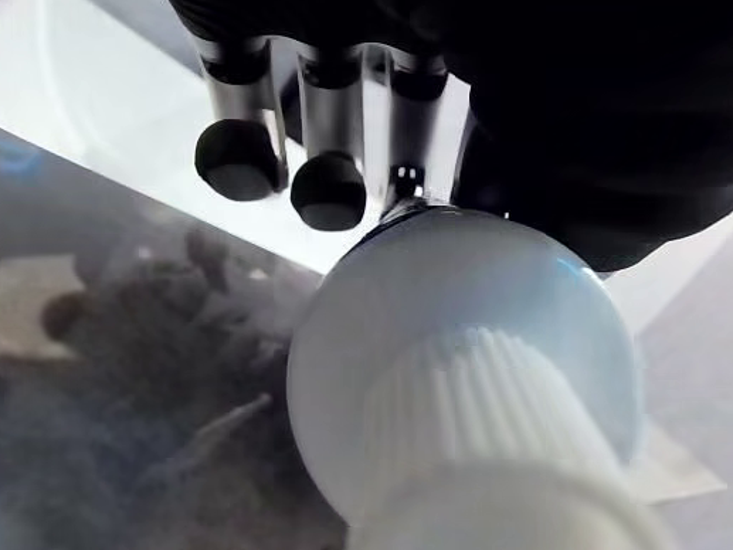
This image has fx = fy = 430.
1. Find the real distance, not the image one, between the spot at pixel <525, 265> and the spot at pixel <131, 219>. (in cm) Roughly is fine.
22 cm
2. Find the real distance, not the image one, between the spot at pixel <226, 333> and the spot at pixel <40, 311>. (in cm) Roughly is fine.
7 cm
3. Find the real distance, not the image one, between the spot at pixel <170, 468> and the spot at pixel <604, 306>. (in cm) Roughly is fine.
10 cm
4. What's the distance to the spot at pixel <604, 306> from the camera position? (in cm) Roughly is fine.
6 cm
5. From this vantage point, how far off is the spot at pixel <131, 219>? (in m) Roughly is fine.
0.22 m
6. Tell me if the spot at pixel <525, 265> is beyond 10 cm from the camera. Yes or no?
no
